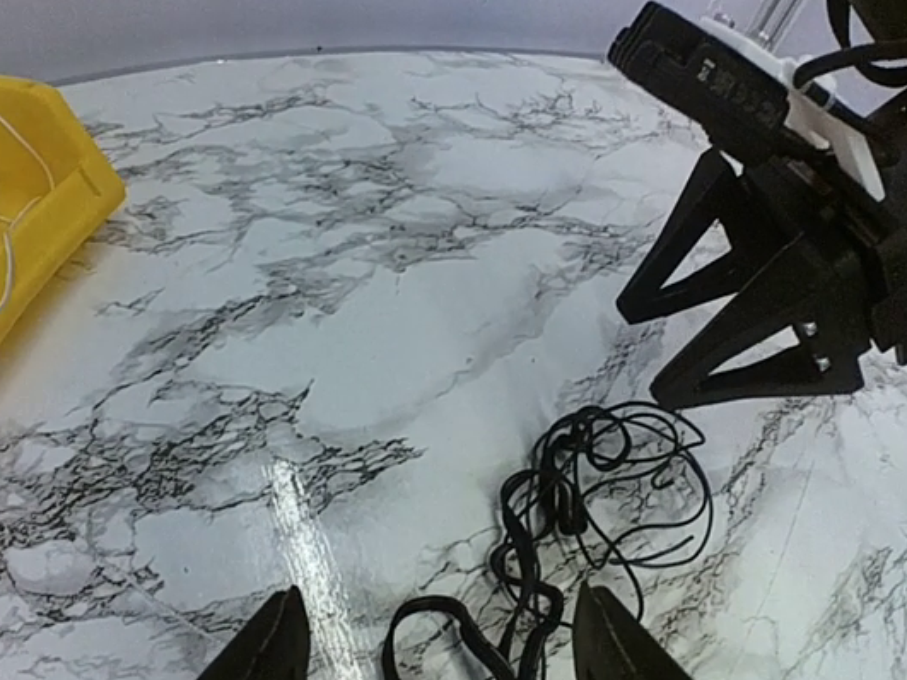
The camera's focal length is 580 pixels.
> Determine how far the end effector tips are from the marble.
6.9 inches.
